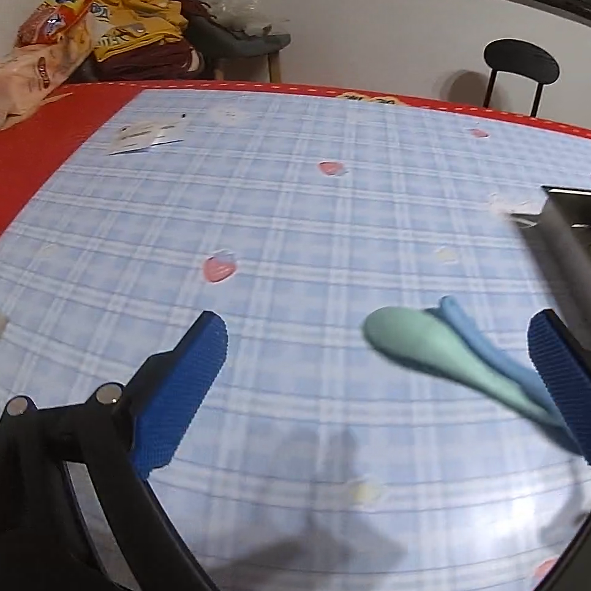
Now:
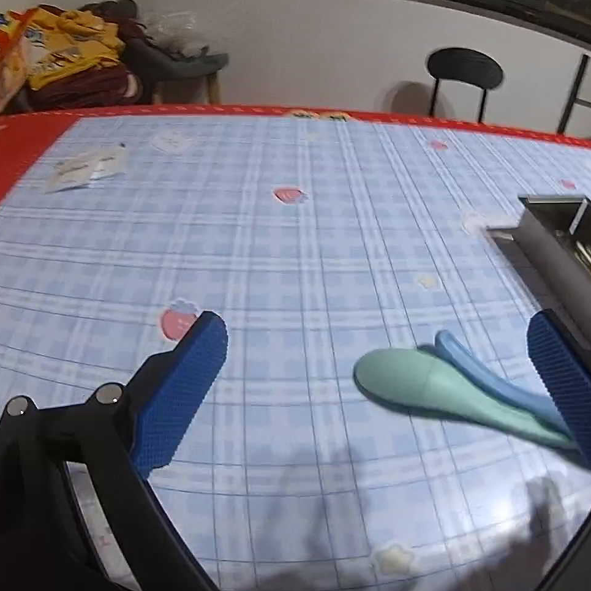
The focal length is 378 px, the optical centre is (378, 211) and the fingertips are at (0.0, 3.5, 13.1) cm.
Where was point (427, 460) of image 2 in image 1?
[414, 408]
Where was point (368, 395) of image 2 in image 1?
[372, 345]
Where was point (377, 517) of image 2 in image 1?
[359, 451]
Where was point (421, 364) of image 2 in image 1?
[424, 324]
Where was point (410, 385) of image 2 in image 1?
[410, 341]
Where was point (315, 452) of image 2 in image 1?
[316, 386]
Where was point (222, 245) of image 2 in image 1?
[265, 207]
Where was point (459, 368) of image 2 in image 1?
[458, 333]
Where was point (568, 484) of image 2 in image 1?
[543, 457]
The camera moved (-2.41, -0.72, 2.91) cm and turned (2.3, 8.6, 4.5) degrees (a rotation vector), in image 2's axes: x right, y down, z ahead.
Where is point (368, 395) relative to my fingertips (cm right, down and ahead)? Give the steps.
In image 1: (372, 345)
Lens distortion: large, but it has little effect on this depth
Without the rotation = (372, 345) rotated by (-2.3, -8.6, -4.5) degrees = (326, 366)
Disparity in x = 326 − 368 = -42 px
Pixels from centre = 326 − 378 = -52 px
Depth = (focal length × move right − pixels from centre × move ahead) / disparity = (378 × (-2.41) − (-52) × 2.91) / (-42) = (-910.98 − (-151.32)) / (-42) = -759.66 / (-42) = 18.1 cm
Right of the camera ≈ -0.5 cm
Down from the camera ≈ 9.6 cm
Offset = (right, down, depth) − fingertips = (-0.5, 9.6, 18.1) − (0.0, 3.5, 13.1) = (-0.5, 6.1, 5.0) cm
Would the fingertips close on that exact spot? no
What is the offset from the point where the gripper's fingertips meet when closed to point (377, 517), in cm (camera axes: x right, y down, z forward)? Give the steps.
In image 1: (359, 451)
Lens distortion: large, but it has little effect on this depth
Without the rotation = (359, 451) rotated by (-2.3, -8.6, -4.5) degrees = (321, 480)
Disparity in x = 321 − 377 = -56 px
Pixels from centre = 321 − 378 = -57 px
Depth = (focal length × move right − pixels from centre × move ahead) / disparity = (378 × (-2.41) − (-57) × 2.91) / (-56) = (-910.98 − (-165.87)) / (-56) = -745.11 / (-56) = 13.3 cm
Right of the camera ≈ 0.0 cm
Down from the camera ≈ 14.3 cm
Offset = (right, down, depth) − fingertips = (0.0, 14.3, 13.3) − (0.0, 3.5, 13.1) = (0.0, 10.8, 0.2) cm
Would the fingertips close on that exact spot? no
